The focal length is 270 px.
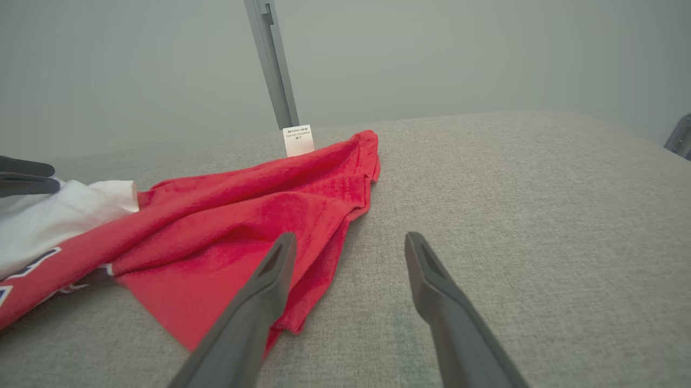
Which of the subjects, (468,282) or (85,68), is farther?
(85,68)

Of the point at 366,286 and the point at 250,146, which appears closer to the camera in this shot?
the point at 366,286

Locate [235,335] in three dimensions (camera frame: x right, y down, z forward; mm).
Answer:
(-26, 28, 61)

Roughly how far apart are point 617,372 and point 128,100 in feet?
2.901

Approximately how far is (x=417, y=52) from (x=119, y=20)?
616 mm

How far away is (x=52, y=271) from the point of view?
0.132 m

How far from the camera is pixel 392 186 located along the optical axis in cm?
20.7

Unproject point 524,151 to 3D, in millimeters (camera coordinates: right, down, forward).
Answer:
(164, -59, 239)

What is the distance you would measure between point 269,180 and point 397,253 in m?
0.103

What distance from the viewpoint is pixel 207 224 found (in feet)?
0.512

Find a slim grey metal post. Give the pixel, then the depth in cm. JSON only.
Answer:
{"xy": [272, 65], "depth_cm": 57.6}

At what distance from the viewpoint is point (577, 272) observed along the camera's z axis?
0.444 ft

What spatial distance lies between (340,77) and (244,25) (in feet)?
0.712

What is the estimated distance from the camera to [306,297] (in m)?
0.128

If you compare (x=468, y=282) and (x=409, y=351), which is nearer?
(x=409, y=351)

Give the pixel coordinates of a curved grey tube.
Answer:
(681,134)

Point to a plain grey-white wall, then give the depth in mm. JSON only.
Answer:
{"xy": [485, 53], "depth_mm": 529}

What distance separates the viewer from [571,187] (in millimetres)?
192

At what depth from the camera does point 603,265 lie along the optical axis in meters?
0.137

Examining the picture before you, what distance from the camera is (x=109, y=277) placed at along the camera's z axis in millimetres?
154
